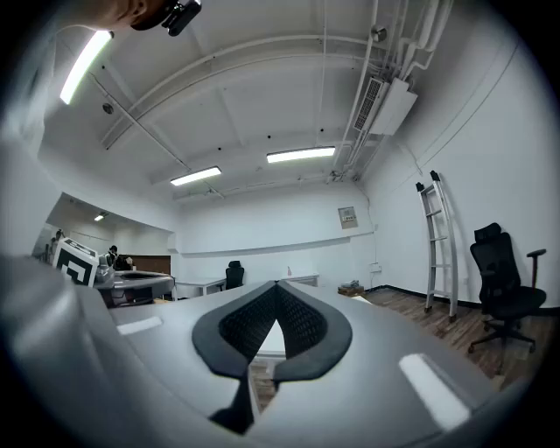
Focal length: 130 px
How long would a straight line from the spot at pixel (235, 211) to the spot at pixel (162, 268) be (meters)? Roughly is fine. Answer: I'd say 2.91 m.
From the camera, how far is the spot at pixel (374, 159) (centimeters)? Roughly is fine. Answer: It's about 235 cm away.
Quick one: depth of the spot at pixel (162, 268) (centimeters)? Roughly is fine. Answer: It's roughly 299 cm from the lens.
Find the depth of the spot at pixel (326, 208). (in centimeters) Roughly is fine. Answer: That's 304 cm.
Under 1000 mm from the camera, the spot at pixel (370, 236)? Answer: No.
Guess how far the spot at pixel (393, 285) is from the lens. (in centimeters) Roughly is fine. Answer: The spot at pixel (393, 285) sits about 205 cm away.
